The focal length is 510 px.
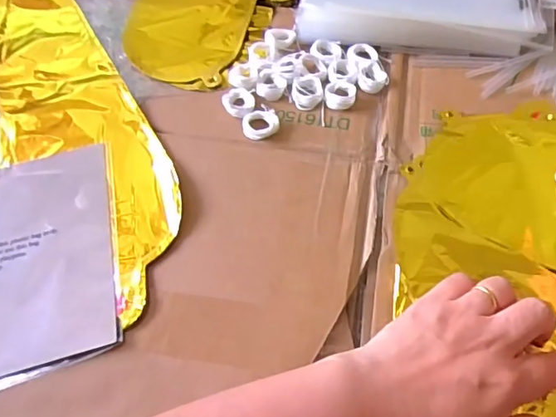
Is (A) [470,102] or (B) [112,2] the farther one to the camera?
(B) [112,2]

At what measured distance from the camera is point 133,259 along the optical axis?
0.376 meters

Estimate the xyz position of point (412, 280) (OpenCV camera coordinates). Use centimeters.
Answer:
(9.3, 4.9, 34.7)

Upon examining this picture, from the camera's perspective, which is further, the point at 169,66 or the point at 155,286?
the point at 169,66

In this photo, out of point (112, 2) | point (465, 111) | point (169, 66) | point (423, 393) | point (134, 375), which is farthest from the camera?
point (112, 2)

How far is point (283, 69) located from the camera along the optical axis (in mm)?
451

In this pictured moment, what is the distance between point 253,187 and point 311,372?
0.543 ft

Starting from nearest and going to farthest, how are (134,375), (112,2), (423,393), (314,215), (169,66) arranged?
(423,393)
(134,375)
(314,215)
(169,66)
(112,2)

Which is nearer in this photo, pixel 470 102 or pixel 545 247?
pixel 545 247

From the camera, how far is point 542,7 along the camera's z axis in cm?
44.1

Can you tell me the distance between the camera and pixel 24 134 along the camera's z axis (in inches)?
17.84

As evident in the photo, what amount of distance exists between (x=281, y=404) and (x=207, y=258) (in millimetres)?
142

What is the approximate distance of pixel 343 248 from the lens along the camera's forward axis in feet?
1.207

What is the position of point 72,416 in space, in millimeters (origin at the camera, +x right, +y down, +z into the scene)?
(-124, 126, 334)

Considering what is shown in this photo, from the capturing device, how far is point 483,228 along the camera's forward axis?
0.361 m

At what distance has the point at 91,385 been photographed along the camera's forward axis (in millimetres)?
340

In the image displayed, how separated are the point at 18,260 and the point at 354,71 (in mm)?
308

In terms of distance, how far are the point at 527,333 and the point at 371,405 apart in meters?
0.098

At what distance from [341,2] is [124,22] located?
8.88 inches

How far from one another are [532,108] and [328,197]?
0.191 metres

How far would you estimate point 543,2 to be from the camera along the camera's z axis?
44.4 cm

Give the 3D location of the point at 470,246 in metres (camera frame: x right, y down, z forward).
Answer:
(0.137, 0.027, 0.356)

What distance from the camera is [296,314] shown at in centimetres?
34.8
